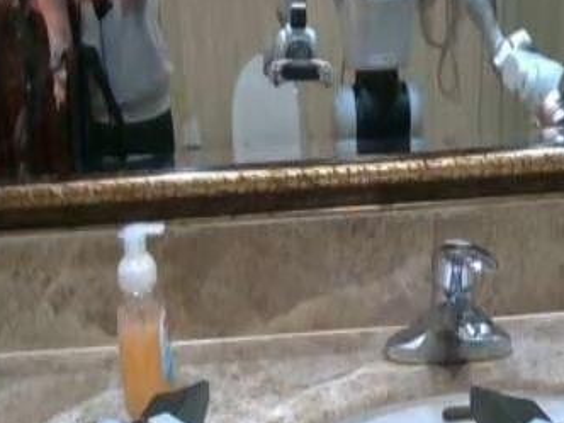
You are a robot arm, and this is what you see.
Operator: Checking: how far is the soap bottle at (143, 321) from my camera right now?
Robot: ~56.8 cm.
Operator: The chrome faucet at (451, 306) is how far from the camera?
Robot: ~64.1 cm.
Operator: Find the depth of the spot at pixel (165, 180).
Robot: ~64.5 cm.
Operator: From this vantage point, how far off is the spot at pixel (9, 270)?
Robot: ~67.0 cm.
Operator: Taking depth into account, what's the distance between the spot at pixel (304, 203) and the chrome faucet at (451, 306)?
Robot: ~20.2 cm.
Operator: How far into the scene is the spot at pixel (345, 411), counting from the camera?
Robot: ~59.9 cm.
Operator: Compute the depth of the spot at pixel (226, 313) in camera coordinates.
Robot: ~73.5 cm.
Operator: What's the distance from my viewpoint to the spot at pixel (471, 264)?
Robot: ~61.3 cm.
